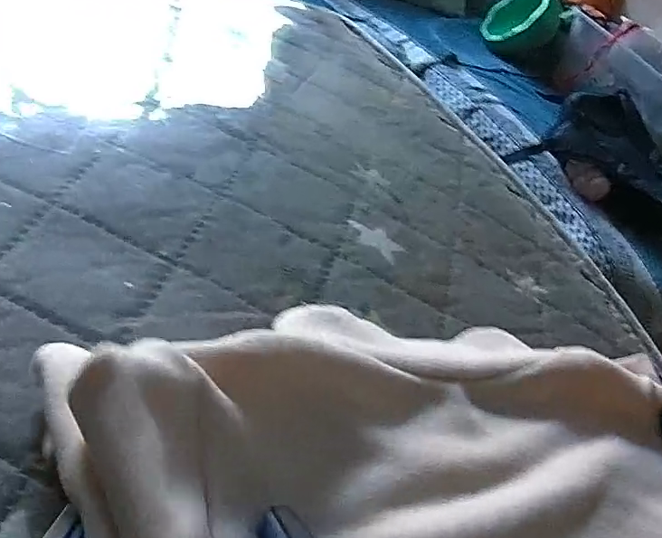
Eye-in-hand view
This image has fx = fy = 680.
sensor-to-spot at (367, 25) distance	160.9 centimeters.
depth order the spot at (540, 428) vs the spot at (335, 119) - farther	The spot at (335, 119).
sensor-to-spot at (628, 99) distance	148.6 centimeters.
distance camera to the spot at (643, 441)	23.5 centimeters.
d(the spot at (59, 29), the spot at (540, 428))	33.2 centimeters.
